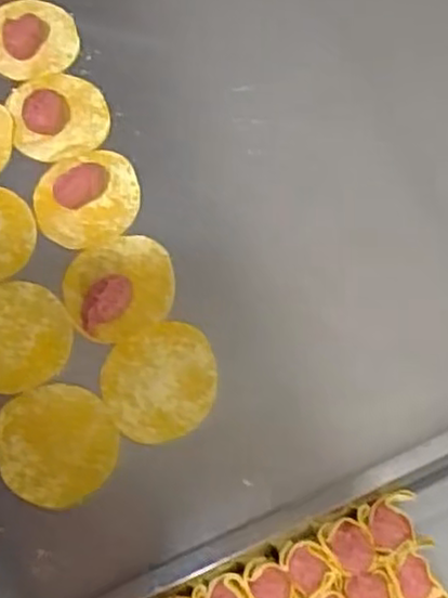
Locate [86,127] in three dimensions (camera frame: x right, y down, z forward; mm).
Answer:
(-116, -144, 622)

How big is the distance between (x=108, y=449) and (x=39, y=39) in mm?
353

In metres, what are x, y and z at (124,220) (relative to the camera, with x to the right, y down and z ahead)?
(-0.078, -0.062, 0.592)

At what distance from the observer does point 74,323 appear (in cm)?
56.6

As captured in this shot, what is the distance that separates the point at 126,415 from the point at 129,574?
0.105 meters

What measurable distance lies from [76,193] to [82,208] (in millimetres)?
13

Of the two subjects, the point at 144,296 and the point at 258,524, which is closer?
the point at 258,524

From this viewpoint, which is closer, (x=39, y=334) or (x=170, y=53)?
(x=39, y=334)

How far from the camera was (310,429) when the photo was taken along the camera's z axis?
0.569m

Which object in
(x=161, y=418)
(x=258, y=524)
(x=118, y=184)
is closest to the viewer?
(x=258, y=524)

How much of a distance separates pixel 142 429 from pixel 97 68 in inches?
12.25

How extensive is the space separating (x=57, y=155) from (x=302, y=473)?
0.314 metres

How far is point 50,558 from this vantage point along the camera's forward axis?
51.3 cm

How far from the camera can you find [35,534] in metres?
0.518

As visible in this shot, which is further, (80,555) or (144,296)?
(144,296)

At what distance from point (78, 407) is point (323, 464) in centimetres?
17.9

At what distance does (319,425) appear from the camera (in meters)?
0.573

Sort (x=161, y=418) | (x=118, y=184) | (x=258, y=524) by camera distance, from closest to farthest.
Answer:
(x=258, y=524) < (x=161, y=418) < (x=118, y=184)

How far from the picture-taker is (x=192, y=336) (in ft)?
1.841

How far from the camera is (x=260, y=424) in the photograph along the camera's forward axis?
22.17 inches

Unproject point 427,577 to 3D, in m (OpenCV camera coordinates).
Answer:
(0.127, 0.174, 0.490)

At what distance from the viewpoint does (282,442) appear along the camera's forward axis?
0.556 metres

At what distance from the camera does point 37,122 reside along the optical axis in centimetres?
60.3
